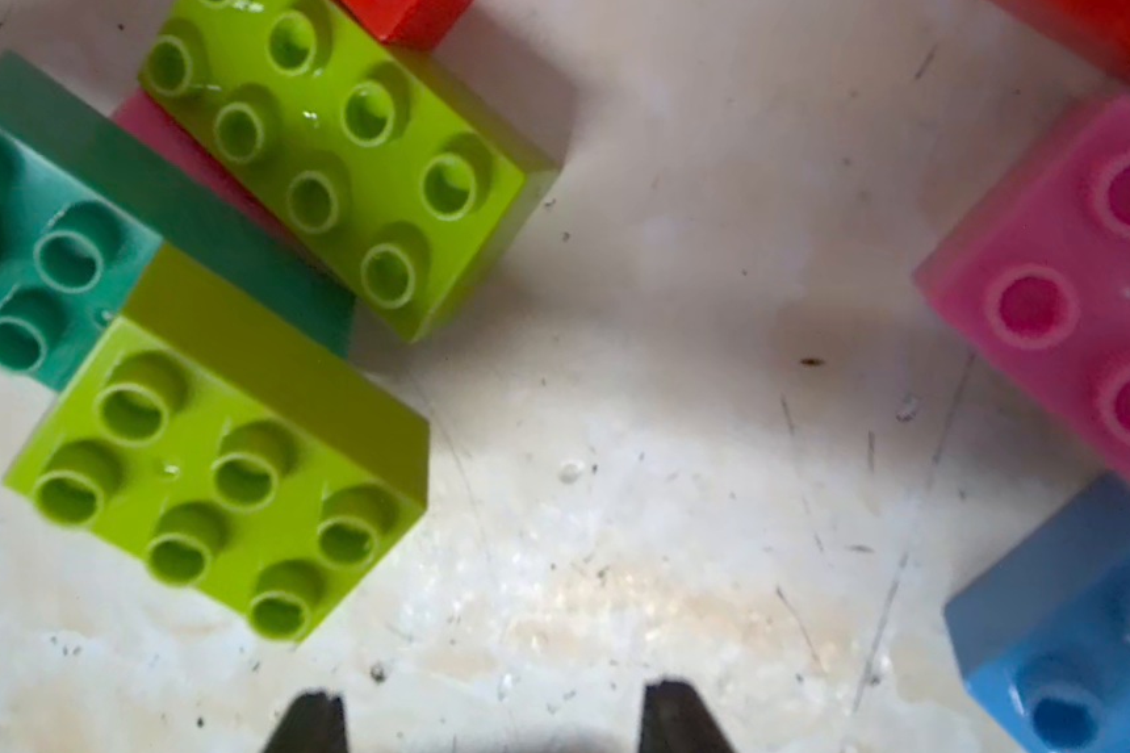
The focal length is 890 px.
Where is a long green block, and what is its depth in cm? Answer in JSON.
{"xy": [390, 168], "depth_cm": 13.4}
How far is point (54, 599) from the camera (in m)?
0.197
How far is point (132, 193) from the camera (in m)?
0.126
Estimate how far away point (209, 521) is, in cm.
11.7
